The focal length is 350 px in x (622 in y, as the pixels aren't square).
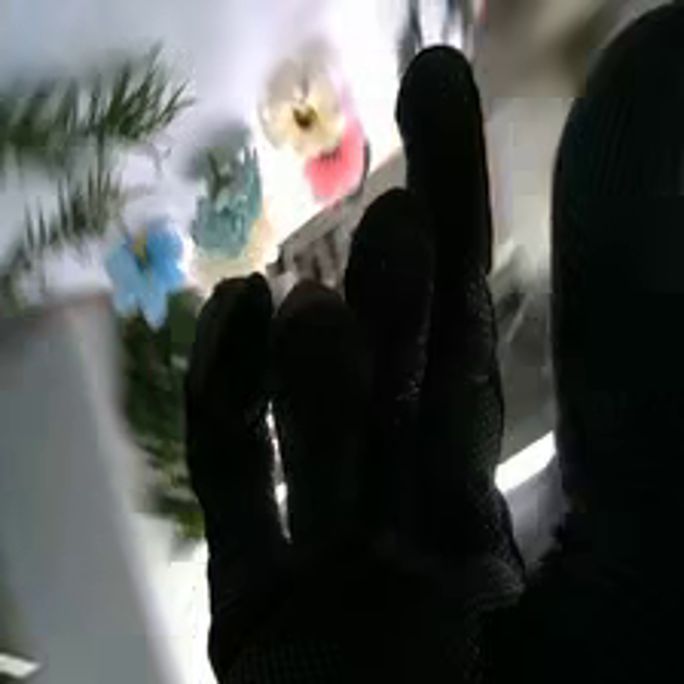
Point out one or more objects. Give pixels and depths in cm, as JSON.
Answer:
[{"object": "teal flower", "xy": [230, 206], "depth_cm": 19.4}, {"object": "green sprig", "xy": [114, 114], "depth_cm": 12.7}]

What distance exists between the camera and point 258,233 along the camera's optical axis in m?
0.268

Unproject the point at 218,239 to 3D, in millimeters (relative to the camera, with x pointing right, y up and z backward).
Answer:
(-73, 32, -197)

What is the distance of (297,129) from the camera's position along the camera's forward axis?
19.5 centimetres

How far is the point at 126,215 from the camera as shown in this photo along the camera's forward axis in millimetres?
195

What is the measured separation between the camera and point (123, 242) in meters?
0.220

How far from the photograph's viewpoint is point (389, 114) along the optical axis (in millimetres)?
309

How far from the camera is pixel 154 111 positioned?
5.41 inches

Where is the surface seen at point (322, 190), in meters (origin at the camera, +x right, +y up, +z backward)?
(-0.017, 0.062, -0.254)

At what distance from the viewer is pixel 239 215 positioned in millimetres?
197

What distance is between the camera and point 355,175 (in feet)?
0.844

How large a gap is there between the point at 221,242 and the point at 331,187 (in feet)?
0.290
